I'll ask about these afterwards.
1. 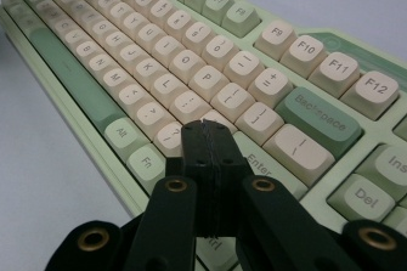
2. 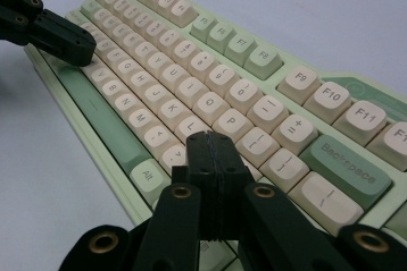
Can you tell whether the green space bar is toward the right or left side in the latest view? Left
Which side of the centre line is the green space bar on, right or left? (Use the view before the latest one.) Left
